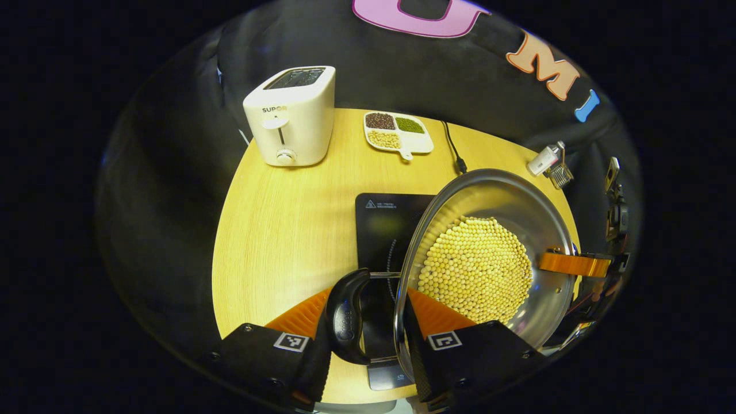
> How much distance separates the camera from the black side handle at (346, 317), in millimetres?
101 mm
> Need depth of the steel pot at (489, 200) from the camera. Measure in millimetres.
183 mm
> What's the depth of the induction cooktop at (382, 227) in this frame, in millimetres?
242 mm
